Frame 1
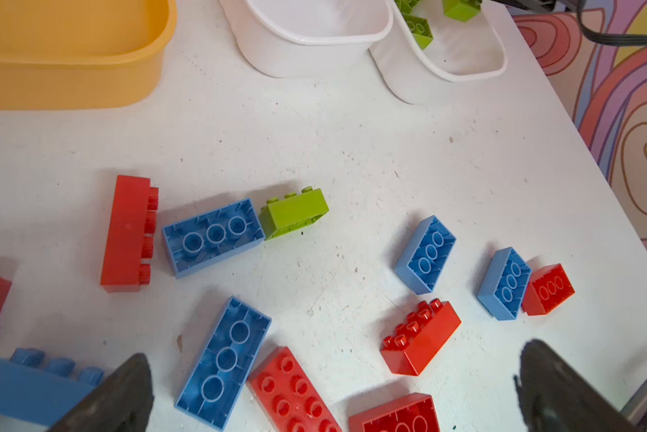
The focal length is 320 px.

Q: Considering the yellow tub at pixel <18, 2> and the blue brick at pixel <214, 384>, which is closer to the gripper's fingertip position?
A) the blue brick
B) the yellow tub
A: A
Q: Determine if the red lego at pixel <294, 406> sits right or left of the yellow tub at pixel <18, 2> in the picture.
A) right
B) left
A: A
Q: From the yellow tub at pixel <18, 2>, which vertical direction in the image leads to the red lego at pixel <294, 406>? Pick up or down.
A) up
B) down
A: B
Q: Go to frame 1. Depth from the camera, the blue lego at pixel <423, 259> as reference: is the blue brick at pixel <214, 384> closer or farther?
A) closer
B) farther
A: A
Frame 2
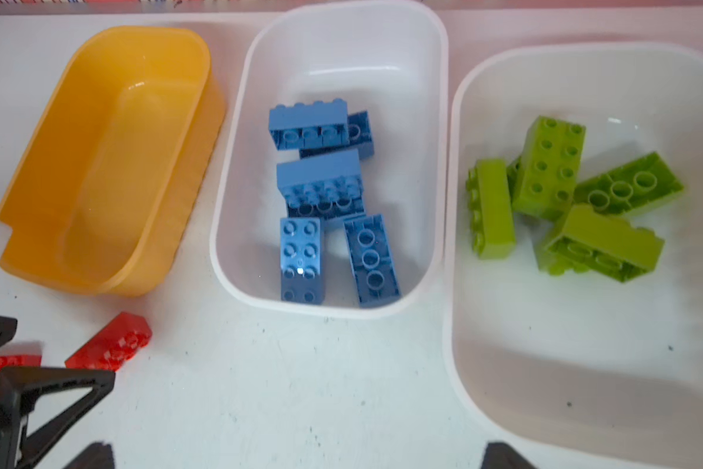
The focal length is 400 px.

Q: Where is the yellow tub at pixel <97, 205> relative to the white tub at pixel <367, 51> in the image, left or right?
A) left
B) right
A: A
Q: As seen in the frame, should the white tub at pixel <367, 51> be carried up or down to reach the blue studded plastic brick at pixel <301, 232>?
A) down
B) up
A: A
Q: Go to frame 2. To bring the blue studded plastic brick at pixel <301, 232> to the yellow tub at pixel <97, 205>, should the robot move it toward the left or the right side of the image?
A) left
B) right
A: A
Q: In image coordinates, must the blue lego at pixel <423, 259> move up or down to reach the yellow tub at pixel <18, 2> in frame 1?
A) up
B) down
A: A
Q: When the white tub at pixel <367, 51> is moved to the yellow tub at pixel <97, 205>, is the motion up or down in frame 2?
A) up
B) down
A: B
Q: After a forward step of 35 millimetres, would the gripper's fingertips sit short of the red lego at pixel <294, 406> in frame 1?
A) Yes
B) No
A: A
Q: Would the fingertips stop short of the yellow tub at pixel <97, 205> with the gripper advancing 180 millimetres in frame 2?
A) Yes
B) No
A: A
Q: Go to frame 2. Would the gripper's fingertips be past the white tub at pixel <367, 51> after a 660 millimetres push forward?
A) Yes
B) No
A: A
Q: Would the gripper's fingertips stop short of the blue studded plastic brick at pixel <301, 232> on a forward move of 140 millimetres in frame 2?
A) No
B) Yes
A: B
